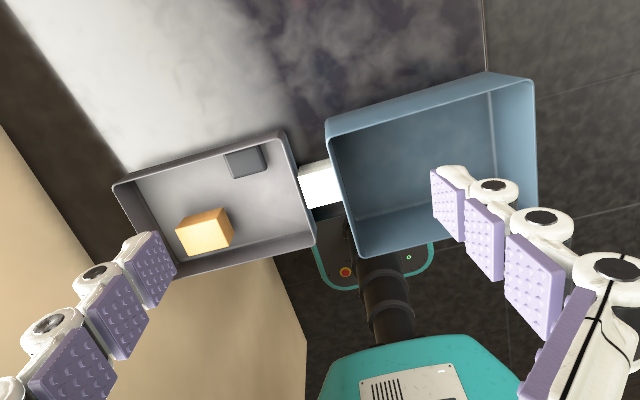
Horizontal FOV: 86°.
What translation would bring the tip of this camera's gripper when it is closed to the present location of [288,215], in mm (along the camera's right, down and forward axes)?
(-43, 16, 418)

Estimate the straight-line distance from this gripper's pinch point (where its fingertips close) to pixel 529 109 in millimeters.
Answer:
373

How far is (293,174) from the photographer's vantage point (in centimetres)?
48.8

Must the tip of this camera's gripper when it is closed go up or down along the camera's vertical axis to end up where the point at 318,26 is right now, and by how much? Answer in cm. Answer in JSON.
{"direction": "up", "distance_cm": 23.8}

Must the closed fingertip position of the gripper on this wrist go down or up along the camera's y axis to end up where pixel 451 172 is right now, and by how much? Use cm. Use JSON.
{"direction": "up", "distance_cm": 2.0}

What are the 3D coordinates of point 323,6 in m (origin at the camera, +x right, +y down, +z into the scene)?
(0.005, -0.250, 0.444)

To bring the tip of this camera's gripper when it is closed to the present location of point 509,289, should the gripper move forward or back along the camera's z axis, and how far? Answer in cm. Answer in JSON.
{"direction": "back", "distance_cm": 5.2}

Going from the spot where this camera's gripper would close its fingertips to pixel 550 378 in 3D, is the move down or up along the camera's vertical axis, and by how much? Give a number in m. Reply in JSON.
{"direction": "down", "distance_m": 0.020}

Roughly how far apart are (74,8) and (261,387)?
1148 millimetres

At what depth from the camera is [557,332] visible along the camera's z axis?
64 millimetres

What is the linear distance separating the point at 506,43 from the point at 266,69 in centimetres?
118.6

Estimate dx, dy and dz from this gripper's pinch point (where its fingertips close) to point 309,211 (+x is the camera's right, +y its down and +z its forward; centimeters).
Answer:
(-0.7, 0.9, 39.2)

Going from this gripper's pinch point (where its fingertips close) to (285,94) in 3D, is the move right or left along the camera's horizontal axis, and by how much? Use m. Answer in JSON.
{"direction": "left", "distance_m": 0.040}

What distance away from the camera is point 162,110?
49.9 centimetres

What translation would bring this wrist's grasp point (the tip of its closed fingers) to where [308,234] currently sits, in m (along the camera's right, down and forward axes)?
(-0.010, 0.048, 0.421)

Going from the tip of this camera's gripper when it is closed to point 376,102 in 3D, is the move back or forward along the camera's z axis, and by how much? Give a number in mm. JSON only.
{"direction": "forward", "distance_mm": 346}

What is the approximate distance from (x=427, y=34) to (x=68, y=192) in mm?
592

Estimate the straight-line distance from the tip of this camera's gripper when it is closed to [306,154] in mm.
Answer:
386

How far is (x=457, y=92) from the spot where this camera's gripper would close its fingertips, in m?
0.34

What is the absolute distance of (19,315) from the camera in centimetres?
46.5
